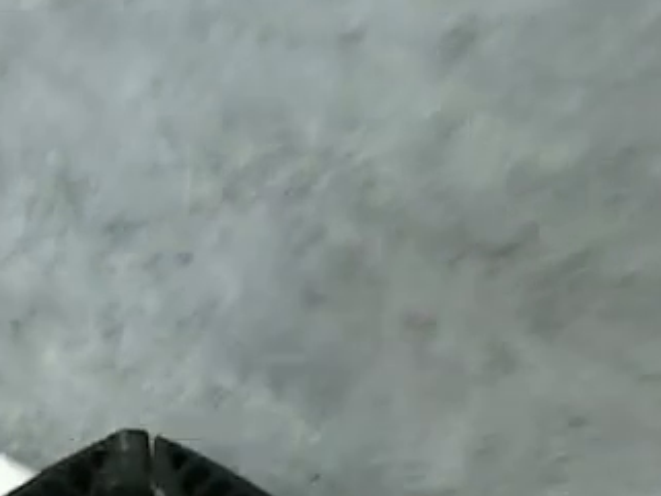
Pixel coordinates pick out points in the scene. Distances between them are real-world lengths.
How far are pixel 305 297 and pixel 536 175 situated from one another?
0.04m

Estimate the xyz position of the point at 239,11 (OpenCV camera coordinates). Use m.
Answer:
(-0.014, -0.036, 0.145)

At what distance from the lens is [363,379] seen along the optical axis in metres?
0.17

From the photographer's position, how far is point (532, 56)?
15.6 cm

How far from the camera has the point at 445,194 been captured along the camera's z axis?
0.530 feet

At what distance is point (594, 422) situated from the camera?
7.18 inches

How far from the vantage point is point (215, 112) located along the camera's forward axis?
150 mm

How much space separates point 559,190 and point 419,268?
0.085 ft

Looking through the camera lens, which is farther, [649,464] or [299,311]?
[649,464]

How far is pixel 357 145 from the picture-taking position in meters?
0.16

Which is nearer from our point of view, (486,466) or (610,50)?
(610,50)

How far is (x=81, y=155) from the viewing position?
149mm

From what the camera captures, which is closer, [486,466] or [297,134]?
[297,134]

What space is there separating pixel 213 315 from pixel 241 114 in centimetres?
3.6

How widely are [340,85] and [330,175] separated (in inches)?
0.59

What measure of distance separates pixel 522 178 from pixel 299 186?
0.121 feet

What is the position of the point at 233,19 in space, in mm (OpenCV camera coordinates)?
(-15, -35, 145)

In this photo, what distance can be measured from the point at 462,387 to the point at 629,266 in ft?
0.12

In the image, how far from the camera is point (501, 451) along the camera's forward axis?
0.596 ft

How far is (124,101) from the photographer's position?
147mm

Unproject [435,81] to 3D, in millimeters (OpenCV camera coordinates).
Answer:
(16, -26, 154)
